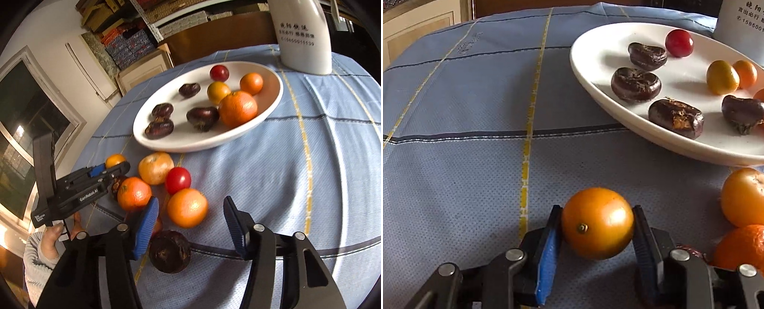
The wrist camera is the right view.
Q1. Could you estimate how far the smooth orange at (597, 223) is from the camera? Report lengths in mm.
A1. 94 mm from the camera.

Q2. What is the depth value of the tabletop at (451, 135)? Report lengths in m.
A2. Close to 0.180 m.

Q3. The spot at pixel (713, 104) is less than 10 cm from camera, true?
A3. no

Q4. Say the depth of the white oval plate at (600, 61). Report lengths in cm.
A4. I'd estimate 22.2 cm.

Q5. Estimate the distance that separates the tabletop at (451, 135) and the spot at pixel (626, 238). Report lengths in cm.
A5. Roughly 16.4 cm.

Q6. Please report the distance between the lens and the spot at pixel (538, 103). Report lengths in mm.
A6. The depth is 204 mm.

